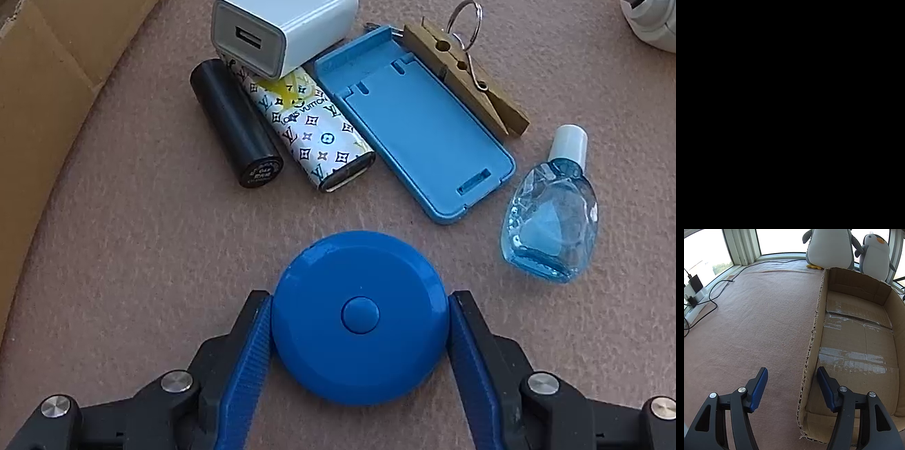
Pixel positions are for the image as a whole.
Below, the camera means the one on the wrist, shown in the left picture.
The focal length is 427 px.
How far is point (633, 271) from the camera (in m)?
0.12
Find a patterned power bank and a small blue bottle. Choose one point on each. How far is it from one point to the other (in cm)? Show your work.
Patterned power bank: at (312, 133), depth ≈ 13.7 cm
Small blue bottle: at (552, 215), depth ≈ 12.1 cm
Gap across the image ≈ 7.9 cm
Depth gap = 13.7 - 12.1 = 1.6 cm
Distance = √(gap across the image² + depth gap²) = √(7.9² + 1.6²) = 8.1 cm
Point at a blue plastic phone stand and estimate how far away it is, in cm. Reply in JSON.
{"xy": [416, 120], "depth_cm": 14.6}
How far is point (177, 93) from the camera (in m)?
0.16
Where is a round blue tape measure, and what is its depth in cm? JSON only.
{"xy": [356, 353], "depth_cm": 10.5}
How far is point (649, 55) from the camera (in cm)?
16.6
